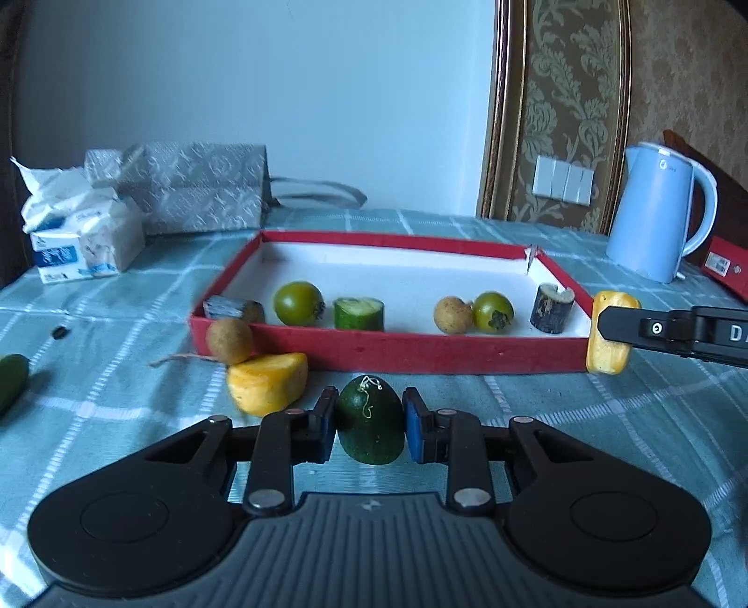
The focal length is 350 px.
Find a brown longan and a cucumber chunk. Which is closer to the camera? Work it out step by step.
Brown longan: at (452, 314), depth ≈ 25.2 cm
Cucumber chunk: at (359, 314), depth ≈ 21.1 cm
Comparison: 21.1 < 25.2
Answer: cucumber chunk
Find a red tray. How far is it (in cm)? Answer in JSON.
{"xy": [421, 353], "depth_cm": 20.9}
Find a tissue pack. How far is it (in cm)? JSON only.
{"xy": [84, 234], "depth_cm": 27.7}
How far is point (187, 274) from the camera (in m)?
0.33
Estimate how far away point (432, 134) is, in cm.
68.9
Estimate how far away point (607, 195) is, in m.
0.69
